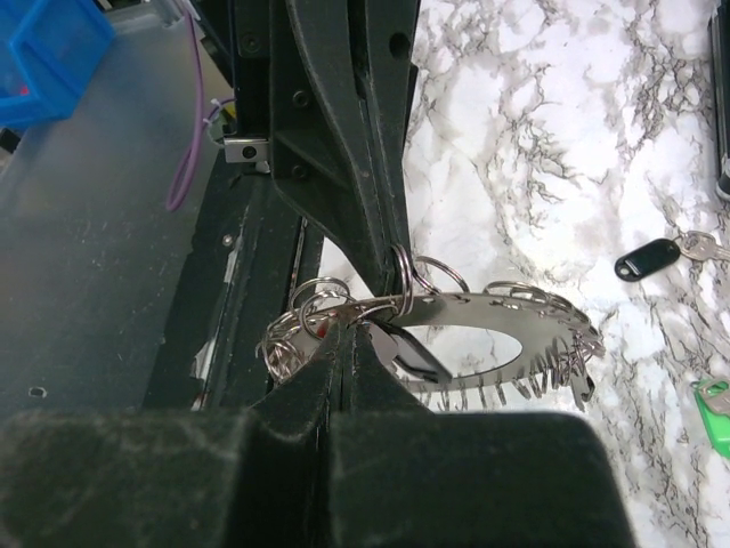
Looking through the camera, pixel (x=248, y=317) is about 16.5 in away.
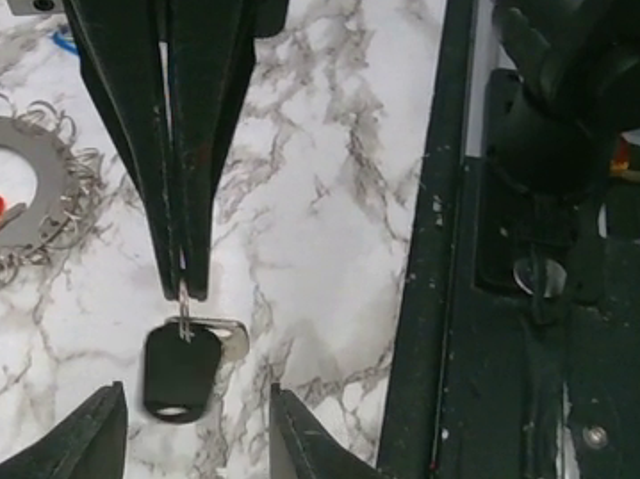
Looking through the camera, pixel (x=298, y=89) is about 20.4 in away.
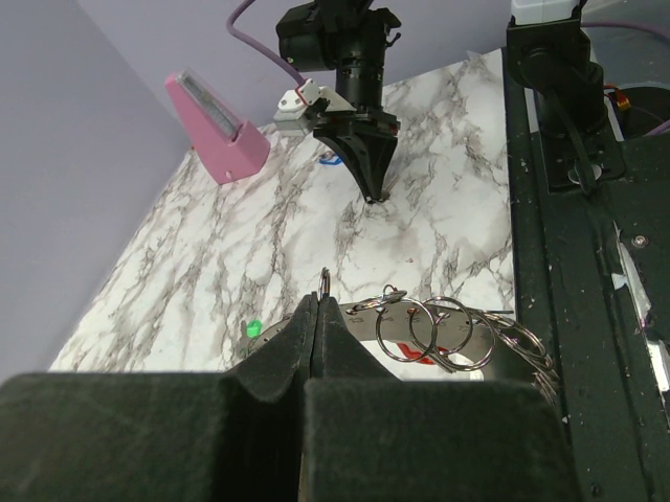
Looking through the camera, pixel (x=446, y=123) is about 23.3 in away.
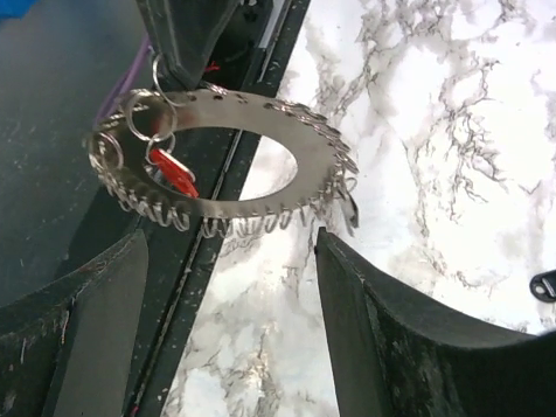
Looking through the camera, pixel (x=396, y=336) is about 2.9 in away.
